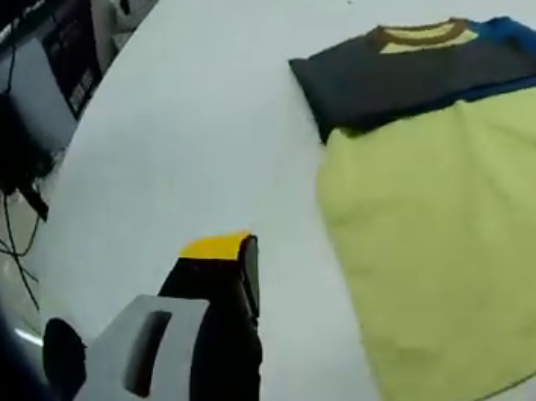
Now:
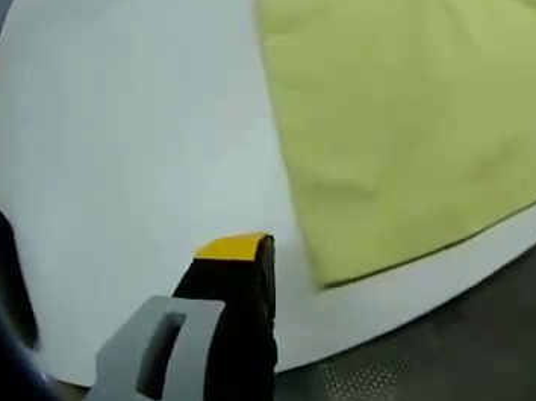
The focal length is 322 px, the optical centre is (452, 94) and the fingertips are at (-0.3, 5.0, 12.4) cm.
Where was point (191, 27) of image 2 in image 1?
[261, 219]
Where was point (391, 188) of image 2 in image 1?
[455, 348]
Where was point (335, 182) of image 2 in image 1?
[405, 350]
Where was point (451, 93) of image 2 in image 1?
[502, 261]
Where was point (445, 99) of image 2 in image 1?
[497, 267]
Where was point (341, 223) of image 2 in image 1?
[414, 378]
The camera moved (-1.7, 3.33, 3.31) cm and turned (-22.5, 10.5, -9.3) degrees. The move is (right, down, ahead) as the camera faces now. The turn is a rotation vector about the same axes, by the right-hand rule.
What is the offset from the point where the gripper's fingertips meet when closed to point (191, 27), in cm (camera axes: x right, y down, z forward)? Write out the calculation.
Match in image 1: (261, 219)
Lens distortion: too large to triangulate
Depth by eye: about 15.4 cm
Right of the camera: about -16.8 cm
Down from the camera: about -4.3 cm
From the fingertips = (right, down, depth) - fingertips = (-16.8, -4.3, 15.4) - (-0.3, 5.0, 12.4) = (-16.5, -9.3, 3.0) cm
Between the fingers? no
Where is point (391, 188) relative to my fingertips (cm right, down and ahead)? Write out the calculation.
Match in image 1: (455, 348)
Lens distortion: too large to triangulate
Depth by eye: about 15.6 cm
Right of the camera: about -3.1 cm
Down from the camera: about 4.8 cm
From the fingertips = (right, down, depth) - fingertips = (-3.1, 4.8, 15.6) - (-0.3, 5.0, 12.4) = (-2.8, -0.2, 3.2) cm
Between the fingers? no
